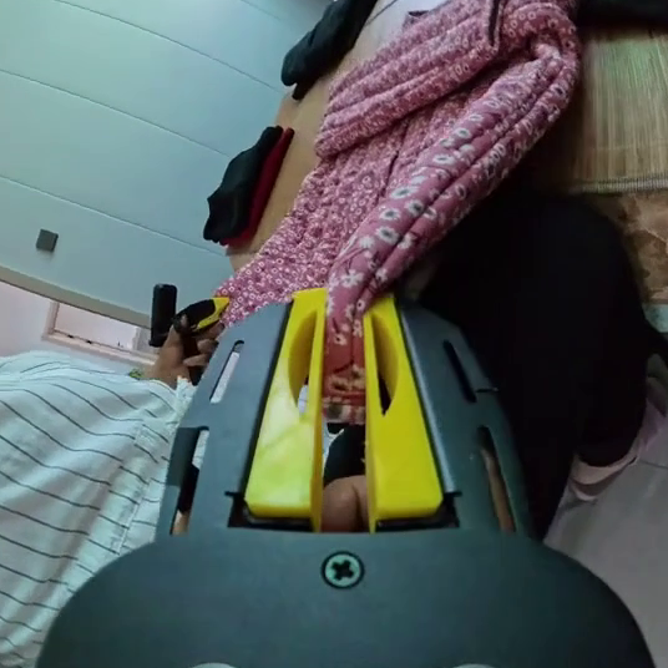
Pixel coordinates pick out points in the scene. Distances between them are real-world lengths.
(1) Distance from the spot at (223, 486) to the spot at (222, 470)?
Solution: 0.004 meters.
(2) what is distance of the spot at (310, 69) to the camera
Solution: 1.174 meters.
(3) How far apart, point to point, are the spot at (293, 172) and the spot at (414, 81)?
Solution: 0.729 meters.
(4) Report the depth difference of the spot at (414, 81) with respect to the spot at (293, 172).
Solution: -0.661 meters.
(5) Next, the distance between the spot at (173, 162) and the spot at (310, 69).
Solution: 1.216 meters.
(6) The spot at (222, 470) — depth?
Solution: 0.069 meters.
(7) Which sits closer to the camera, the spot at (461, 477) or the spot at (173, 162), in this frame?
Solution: The spot at (461, 477).
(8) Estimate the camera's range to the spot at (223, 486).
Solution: 0.067 meters.
